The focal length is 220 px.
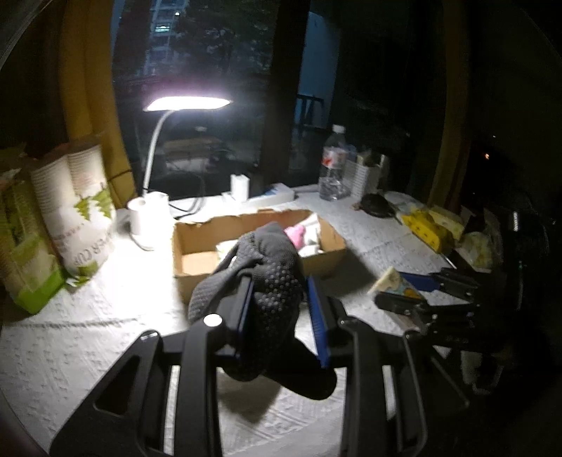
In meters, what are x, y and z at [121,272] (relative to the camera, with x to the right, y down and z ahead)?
(-0.271, 0.079, 0.292)

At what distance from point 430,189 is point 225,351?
109.0 cm

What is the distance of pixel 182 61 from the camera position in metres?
0.394

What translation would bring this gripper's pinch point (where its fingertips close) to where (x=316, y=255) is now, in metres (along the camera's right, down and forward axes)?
(0.054, 0.006, 0.173)

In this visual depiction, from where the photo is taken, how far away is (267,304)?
3.93 inches

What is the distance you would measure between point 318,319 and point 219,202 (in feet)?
1.651

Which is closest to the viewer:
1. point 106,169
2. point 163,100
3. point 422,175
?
point 163,100

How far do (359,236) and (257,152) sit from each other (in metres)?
0.400

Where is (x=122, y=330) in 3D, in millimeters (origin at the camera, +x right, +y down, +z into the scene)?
(-213, 141, 208)

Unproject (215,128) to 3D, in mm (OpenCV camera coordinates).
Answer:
(-178, -274, 535)

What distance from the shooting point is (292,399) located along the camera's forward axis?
0.599 feet

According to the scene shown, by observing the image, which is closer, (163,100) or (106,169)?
(163,100)

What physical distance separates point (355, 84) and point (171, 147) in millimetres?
715

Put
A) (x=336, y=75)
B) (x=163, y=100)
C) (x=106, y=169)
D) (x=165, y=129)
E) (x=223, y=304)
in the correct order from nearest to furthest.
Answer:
(x=223, y=304)
(x=163, y=100)
(x=106, y=169)
(x=165, y=129)
(x=336, y=75)

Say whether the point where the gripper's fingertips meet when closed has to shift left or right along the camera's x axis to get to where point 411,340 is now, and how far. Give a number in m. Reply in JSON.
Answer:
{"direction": "right", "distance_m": 0.051}

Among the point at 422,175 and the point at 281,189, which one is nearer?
the point at 281,189

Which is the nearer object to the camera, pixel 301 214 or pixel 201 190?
pixel 301 214

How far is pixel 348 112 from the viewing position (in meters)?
0.732

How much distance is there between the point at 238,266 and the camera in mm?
121

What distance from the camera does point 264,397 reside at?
0.182 m

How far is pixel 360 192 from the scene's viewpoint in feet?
2.135

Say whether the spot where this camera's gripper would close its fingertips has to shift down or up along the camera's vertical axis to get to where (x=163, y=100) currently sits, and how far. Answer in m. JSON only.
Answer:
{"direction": "up", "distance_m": 0.182}

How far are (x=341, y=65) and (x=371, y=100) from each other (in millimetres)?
230

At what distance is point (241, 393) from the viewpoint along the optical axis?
182 mm

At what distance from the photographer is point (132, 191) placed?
0.444 meters

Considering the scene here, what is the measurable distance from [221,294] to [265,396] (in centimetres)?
16.6

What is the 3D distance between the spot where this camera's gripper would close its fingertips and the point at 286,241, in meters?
0.027
